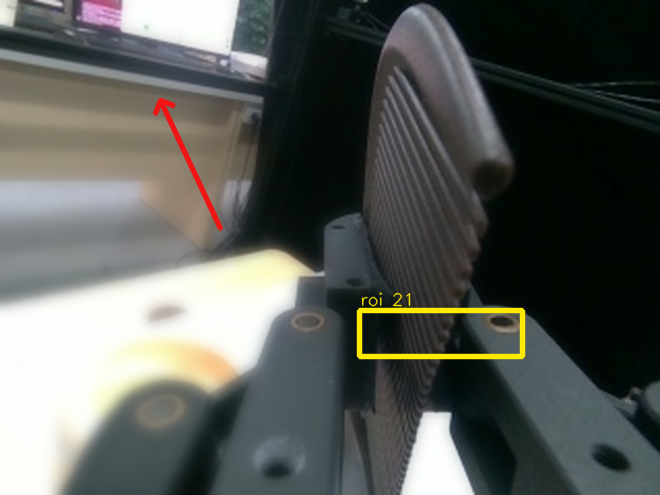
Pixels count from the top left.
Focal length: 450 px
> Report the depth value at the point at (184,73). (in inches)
46.5 inches.
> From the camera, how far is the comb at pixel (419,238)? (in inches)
3.0 inches.
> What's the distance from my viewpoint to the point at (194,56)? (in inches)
70.9 inches.
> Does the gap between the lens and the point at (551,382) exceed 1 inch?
Yes.
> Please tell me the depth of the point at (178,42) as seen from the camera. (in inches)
69.4 inches.
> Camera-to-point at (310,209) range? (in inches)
61.5 inches.
